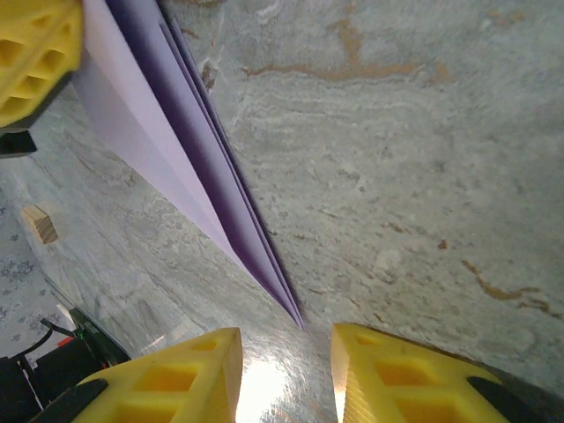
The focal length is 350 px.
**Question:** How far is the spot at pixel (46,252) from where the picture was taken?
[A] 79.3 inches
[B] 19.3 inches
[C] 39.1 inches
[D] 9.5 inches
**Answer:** B

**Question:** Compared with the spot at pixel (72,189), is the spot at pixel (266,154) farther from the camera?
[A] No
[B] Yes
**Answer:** A

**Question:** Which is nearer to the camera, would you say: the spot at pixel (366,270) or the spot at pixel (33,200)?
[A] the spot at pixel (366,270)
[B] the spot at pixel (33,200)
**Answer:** A

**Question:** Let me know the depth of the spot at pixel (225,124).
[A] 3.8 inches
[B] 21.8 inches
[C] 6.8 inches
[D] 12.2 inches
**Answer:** A

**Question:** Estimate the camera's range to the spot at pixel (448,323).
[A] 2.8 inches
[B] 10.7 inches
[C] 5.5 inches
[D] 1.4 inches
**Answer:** A

